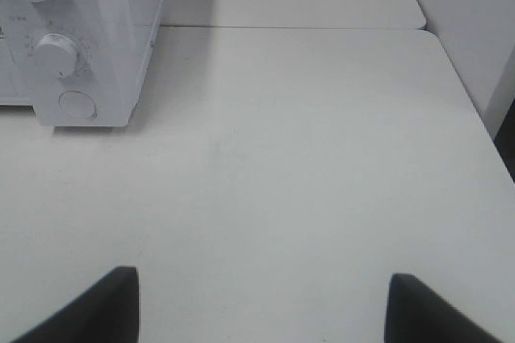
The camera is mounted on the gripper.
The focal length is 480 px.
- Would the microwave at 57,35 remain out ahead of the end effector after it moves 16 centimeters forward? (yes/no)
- Yes
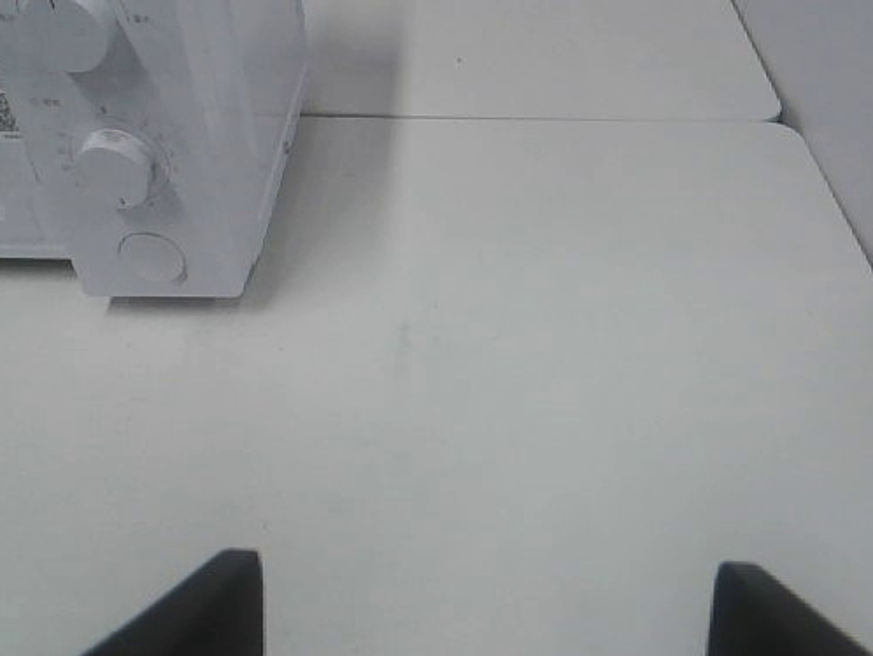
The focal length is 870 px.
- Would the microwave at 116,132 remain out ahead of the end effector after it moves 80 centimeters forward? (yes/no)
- No
